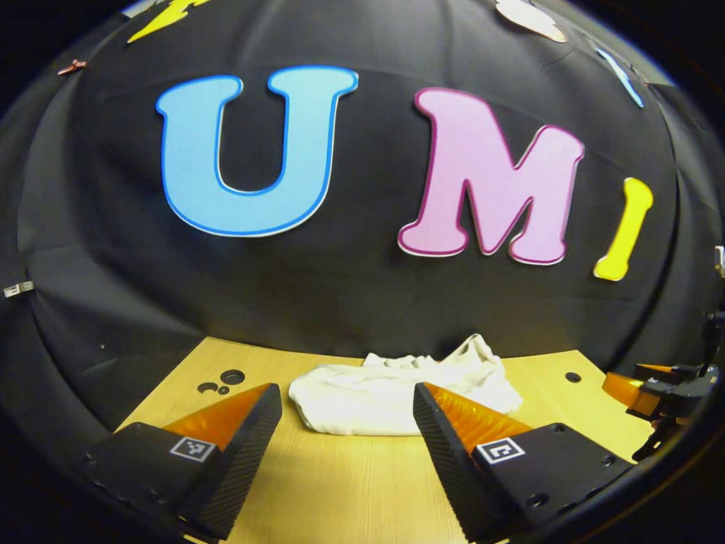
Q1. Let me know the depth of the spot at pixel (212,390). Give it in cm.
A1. 42.4 centimeters

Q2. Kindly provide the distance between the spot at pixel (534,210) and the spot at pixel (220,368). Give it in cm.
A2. 73.6 centimeters

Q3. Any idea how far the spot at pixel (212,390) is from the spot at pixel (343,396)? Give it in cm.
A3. 27.1 centimeters

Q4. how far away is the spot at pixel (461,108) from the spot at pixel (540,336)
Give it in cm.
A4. 63.0 centimeters

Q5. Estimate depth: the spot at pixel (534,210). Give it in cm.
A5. 39.9 centimeters

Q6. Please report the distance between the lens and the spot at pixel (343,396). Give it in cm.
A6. 42.3 centimeters

